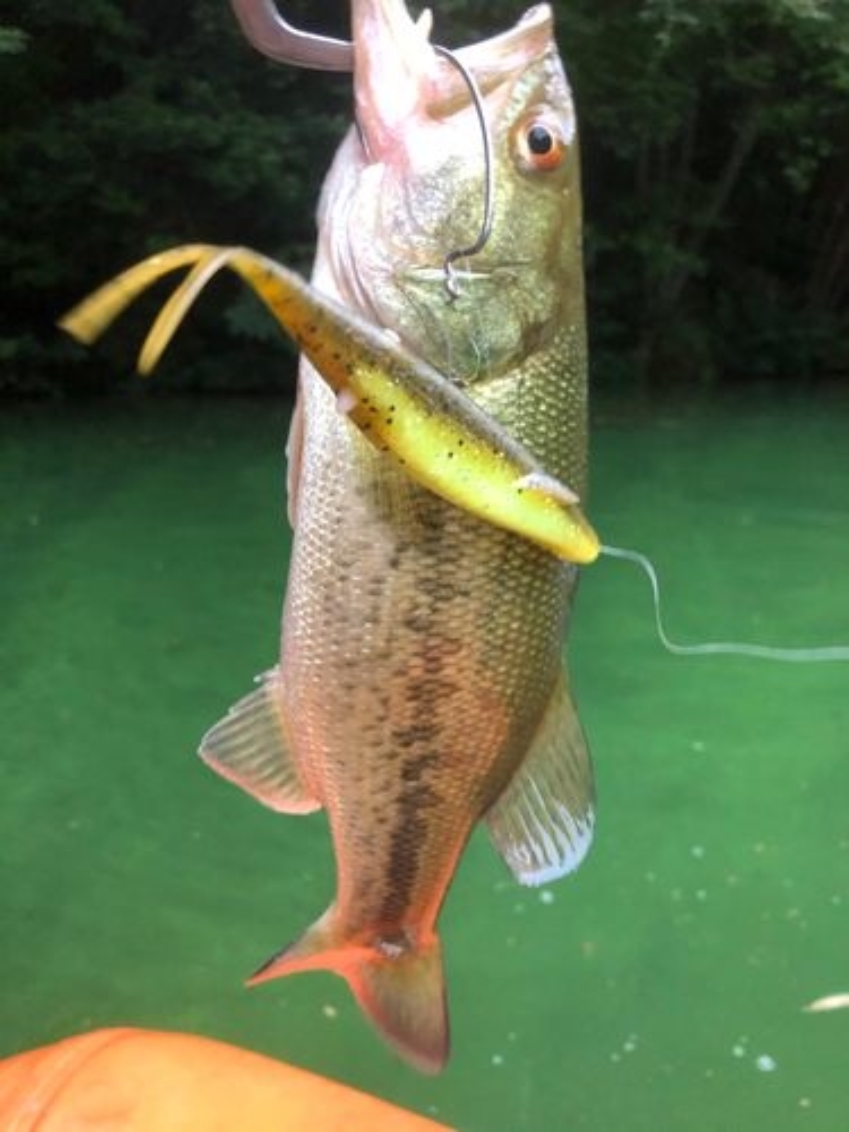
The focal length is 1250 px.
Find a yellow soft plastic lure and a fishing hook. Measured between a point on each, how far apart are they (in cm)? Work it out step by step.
Yellow soft plastic lure: at (372, 395), depth ≈ 23.7 cm
Fishing hook: at (490, 182), depth ≈ 27.1 cm
Gap in the image plane ≈ 5.6 cm
Depth gap = 27.1 − 23.7 = 3.4 cm
Total distance = √(gap in the image plane² + depth gap²) = √(5.6² + 3.4²) = 6.6 cm
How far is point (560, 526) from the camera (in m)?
0.258
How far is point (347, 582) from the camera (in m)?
0.313
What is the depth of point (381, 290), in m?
0.298
